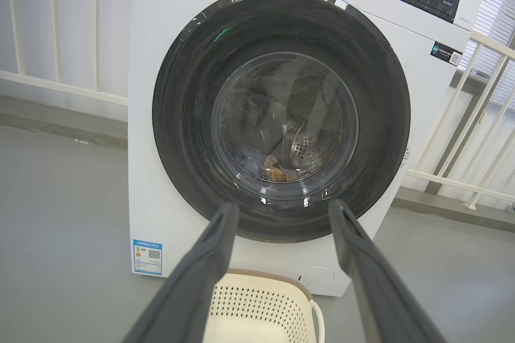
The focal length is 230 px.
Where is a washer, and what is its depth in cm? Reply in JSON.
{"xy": [287, 88], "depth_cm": 43.0}
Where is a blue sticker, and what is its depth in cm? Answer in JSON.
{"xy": [148, 250], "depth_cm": 51.3}
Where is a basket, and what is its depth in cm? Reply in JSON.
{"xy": [262, 305], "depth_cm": 52.8}
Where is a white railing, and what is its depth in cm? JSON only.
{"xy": [480, 188], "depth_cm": 136.8}
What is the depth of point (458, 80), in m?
1.119
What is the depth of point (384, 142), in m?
0.437
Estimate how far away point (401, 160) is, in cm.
45.4
